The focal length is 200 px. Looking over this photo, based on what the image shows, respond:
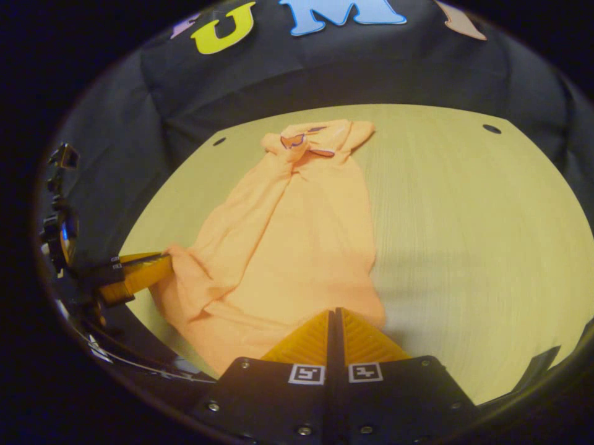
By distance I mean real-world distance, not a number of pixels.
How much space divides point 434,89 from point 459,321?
653mm

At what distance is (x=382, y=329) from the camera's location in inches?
5.72

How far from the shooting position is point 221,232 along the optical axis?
28.9 cm

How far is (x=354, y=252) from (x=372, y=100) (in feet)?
1.871

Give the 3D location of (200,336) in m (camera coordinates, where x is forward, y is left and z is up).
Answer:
(0.185, 0.127, -0.153)

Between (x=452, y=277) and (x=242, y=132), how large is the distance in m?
0.722

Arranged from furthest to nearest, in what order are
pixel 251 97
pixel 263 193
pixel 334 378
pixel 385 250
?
1. pixel 251 97
2. pixel 263 193
3. pixel 385 250
4. pixel 334 378

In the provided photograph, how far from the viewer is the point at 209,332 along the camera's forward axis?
0.186 meters

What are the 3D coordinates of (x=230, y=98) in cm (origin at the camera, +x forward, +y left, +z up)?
(62.1, 29.7, 55.7)

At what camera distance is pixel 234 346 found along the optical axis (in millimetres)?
169

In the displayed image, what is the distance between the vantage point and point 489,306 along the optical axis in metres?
0.108

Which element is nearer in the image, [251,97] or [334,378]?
[334,378]

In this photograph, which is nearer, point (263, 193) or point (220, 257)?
point (220, 257)

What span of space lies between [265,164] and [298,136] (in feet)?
0.294

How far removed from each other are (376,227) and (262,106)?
705 mm

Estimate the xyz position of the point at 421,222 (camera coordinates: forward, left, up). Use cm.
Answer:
(19.7, -14.3, 0.1)

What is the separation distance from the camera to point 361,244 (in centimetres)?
20.7

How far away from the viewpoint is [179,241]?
1.080 feet

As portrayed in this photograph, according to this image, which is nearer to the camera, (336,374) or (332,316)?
(336,374)

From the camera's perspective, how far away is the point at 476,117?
0.304 meters

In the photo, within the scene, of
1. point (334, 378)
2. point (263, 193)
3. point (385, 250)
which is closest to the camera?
point (334, 378)

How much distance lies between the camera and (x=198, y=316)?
0.662 ft

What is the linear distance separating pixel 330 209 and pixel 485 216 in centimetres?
20.7
